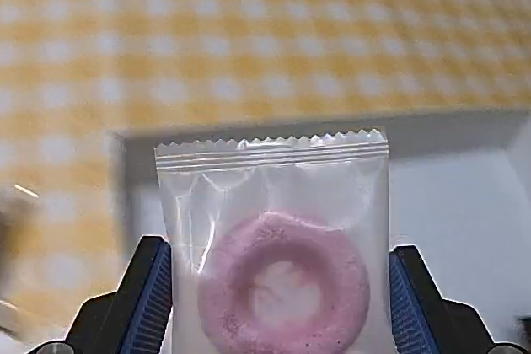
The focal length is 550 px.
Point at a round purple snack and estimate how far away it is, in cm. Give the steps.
Location: (270, 238)
Edges: (202, 272), (364, 322)
Apparent size = √((364 - 202)² + (322 - 272)²) = 170 px
Actual size ≈ 3.6 cm
Depth = focal length × actual size / apparent size = 550 × 3.6 / 170 = 11.6 cm
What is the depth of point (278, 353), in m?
0.109
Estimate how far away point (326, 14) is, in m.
0.492
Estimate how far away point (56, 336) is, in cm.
27.0
